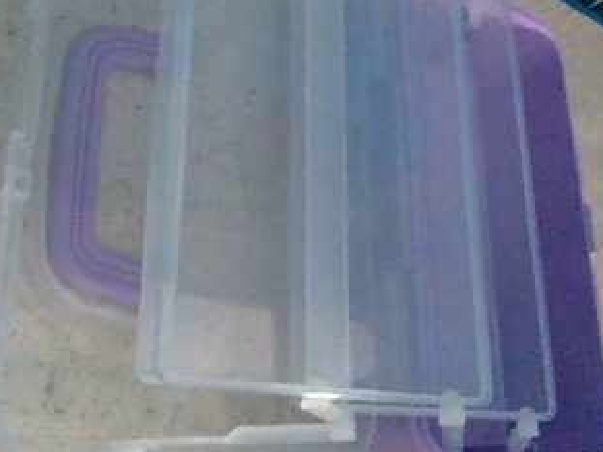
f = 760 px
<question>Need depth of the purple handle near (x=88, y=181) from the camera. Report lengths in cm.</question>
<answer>32.8 centimetres</answer>
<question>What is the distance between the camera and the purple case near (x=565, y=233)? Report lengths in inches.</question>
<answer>17.3 inches</answer>
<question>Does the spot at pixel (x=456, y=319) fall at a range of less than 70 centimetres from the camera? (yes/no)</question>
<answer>yes</answer>
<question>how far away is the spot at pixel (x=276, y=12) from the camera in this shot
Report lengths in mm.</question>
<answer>310 millimetres</answer>
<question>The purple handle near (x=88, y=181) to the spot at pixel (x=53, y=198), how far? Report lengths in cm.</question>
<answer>1.8 centimetres</answer>
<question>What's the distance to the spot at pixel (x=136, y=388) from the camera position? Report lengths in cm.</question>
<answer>31.8 centimetres</answer>
